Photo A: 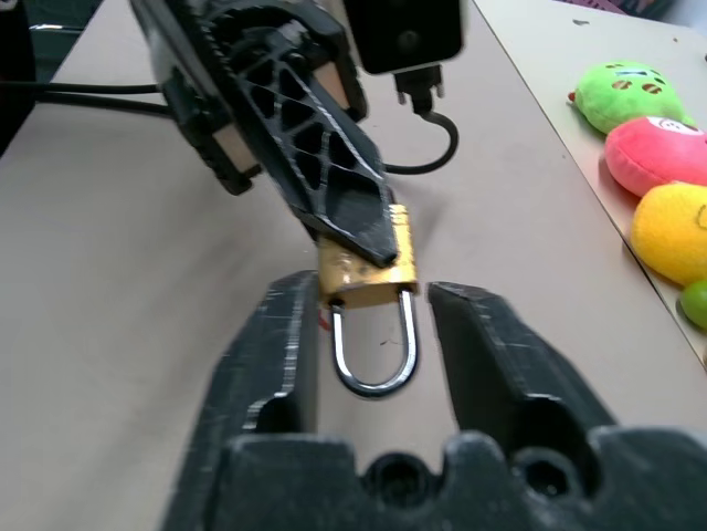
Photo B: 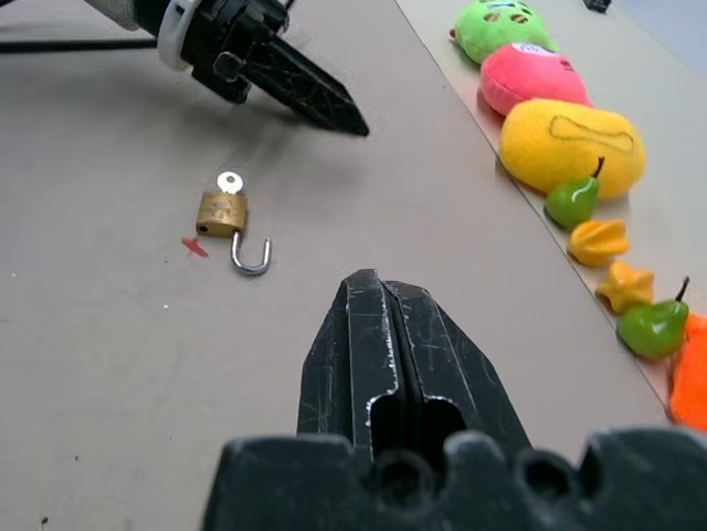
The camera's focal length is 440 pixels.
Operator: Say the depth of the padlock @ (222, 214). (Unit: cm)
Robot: 21.9
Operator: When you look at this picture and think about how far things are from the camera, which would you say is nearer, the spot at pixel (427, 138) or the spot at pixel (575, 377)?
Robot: spot at pixel (575, 377)
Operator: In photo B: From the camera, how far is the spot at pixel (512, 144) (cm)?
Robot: 29.0
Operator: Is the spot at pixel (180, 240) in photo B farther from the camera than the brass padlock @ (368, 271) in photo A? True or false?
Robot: True.
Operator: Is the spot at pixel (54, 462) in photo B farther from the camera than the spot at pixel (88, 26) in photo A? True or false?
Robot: False.
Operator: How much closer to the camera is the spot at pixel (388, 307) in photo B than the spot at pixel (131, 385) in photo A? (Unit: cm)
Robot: 9.5
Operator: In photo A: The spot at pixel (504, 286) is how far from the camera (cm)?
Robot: 24.8
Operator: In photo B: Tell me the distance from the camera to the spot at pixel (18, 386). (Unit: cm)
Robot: 15.4
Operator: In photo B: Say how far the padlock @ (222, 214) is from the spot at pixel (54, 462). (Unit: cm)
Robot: 12.3
